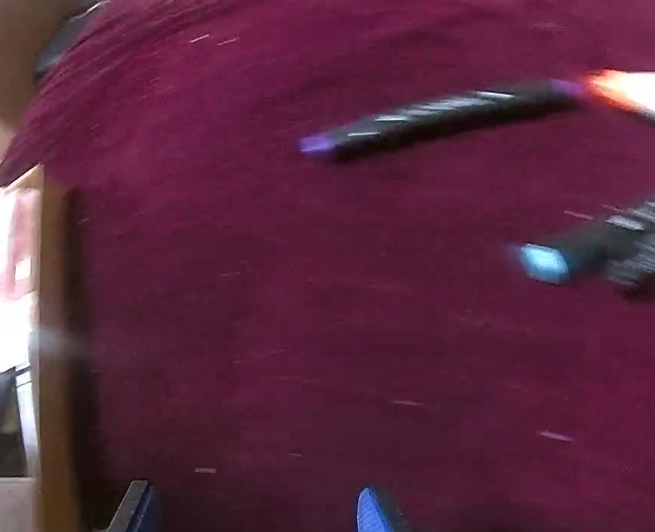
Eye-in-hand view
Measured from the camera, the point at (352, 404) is 0.187 metres away.
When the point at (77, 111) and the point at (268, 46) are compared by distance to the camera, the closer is the point at (268, 46).
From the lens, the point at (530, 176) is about 0.210 metres away.
